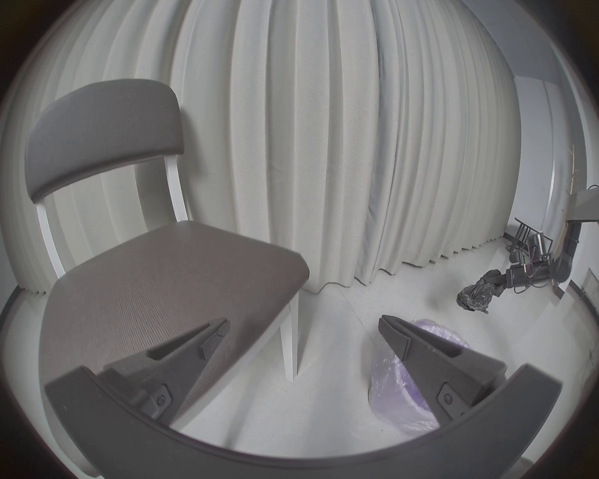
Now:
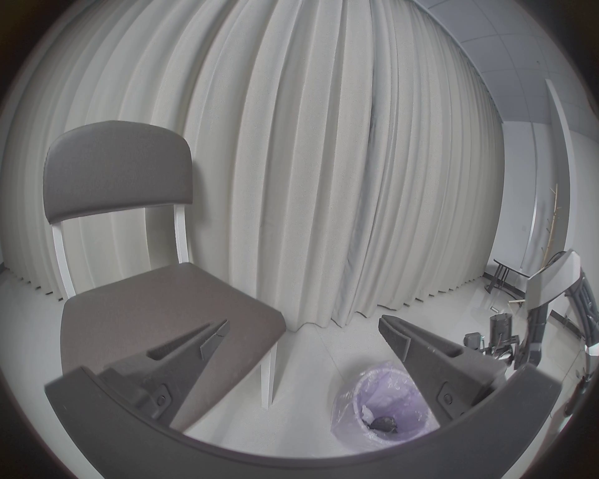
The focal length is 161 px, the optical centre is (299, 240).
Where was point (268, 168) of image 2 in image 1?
[267, 105]
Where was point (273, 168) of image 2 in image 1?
[273, 106]
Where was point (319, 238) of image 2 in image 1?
[335, 183]
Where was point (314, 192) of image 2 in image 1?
[324, 127]
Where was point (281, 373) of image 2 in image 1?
[304, 339]
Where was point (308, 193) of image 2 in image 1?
[317, 130]
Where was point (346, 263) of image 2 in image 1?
[368, 213]
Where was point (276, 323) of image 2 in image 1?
[294, 267]
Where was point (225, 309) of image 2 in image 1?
[223, 256]
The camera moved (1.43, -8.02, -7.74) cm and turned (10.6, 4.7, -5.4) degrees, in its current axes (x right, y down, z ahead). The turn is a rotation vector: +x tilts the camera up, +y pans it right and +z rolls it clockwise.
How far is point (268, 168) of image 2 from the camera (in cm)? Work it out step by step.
Same point in image 1: (267, 105)
Lens distortion: too large to triangulate
Estimated depth ≈ 51.2 cm
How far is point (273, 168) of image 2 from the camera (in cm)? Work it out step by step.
Same point in image 1: (273, 106)
Lens distortion: too large to triangulate
Estimated depth ≈ 53.2 cm
